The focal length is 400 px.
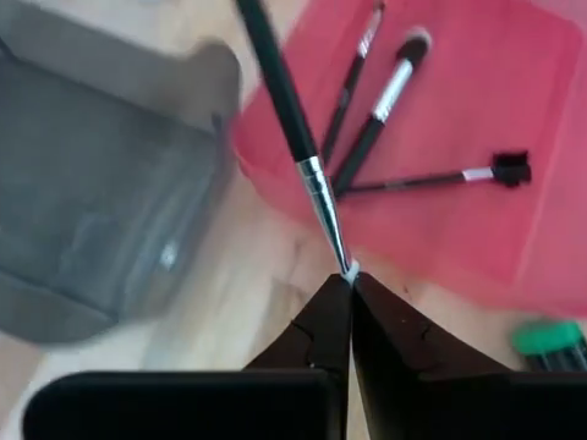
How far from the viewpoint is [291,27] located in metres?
0.277

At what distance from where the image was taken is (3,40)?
24.8 centimetres

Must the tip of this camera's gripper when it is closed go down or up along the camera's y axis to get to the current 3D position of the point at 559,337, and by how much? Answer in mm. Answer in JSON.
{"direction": "down", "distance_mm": 41}

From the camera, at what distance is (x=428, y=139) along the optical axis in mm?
254

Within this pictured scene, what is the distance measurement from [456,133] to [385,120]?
5.1 centimetres

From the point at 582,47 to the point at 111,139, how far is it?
0.337 m

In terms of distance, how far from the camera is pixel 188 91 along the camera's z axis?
0.848ft

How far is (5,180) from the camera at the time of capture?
23.6 cm

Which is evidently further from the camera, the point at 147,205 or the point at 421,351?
the point at 147,205

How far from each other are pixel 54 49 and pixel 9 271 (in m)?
0.130

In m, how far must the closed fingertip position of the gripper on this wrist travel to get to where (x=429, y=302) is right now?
0.138

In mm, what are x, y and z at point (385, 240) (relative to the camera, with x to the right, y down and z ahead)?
(56, 12, 235)

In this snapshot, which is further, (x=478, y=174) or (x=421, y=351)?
(x=478, y=174)

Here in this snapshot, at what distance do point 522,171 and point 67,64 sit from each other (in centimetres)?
29.1

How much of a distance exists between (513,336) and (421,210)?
0.090 meters

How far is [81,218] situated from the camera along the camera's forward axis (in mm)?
232

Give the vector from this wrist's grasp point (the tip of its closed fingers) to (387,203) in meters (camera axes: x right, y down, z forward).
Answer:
(0.041, -0.030, 0.133)

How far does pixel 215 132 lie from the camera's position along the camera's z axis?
251 mm

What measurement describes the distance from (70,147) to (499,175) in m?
0.265

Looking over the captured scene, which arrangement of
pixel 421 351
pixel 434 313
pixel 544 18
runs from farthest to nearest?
pixel 544 18 → pixel 434 313 → pixel 421 351

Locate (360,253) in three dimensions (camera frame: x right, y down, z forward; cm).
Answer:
(4.0, 2.0, 23.4)

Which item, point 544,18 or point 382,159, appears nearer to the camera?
point 382,159

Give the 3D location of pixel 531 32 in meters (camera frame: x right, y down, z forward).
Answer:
(0.177, -0.140, 0.283)

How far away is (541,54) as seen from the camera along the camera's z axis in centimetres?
27.8

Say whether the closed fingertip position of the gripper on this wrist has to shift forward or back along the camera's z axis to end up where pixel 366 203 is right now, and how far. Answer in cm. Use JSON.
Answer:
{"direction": "forward", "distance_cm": 13.2}

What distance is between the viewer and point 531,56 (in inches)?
10.90

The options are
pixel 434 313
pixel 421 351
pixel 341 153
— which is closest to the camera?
pixel 421 351
